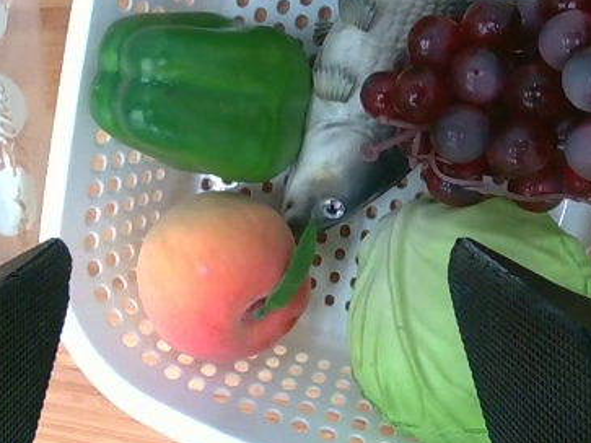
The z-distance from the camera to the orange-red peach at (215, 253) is 0.251 m.
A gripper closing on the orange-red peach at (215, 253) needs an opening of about 0.068 m.
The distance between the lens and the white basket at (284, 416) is 0.259 m.
